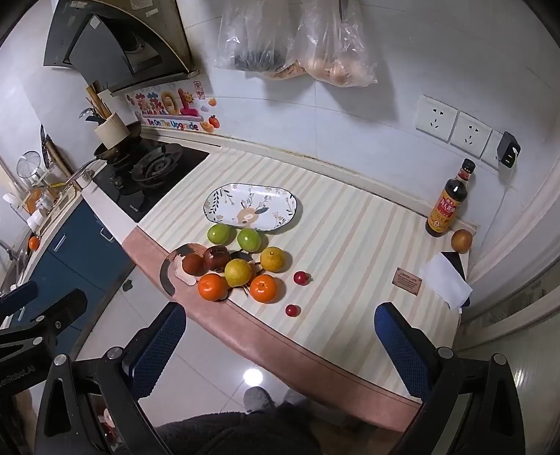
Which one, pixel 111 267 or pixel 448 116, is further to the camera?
pixel 111 267

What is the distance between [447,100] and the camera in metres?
0.33

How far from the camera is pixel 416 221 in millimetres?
574

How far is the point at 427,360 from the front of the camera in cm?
6.0

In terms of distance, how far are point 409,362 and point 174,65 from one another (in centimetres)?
84.5

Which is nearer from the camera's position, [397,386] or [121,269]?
[397,386]

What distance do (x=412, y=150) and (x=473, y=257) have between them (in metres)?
0.36

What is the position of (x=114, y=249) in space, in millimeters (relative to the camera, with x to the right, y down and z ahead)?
(-1156, 138, 1276)

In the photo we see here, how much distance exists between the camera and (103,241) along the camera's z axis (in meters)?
1.17

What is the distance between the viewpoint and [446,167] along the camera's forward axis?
17.56 inches

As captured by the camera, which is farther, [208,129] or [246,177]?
[208,129]

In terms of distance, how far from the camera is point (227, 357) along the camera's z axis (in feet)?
3.56

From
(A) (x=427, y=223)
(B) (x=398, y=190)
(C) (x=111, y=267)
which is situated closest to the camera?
(A) (x=427, y=223)

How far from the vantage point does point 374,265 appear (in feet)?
1.68

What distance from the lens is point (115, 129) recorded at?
84.1cm

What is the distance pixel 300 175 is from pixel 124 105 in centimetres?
124.6

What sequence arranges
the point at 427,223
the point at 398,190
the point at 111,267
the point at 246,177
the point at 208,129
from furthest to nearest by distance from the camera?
the point at 111,267, the point at 208,129, the point at 246,177, the point at 398,190, the point at 427,223

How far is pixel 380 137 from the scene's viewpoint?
511 mm

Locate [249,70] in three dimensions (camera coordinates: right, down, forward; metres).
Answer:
(-0.071, -0.368, 0.436)

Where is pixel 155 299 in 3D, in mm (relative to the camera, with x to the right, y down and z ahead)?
(-854, 483, 1332)

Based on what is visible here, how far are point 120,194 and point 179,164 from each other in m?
0.30

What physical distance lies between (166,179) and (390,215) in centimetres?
80.5

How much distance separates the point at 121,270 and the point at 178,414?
1.09 meters
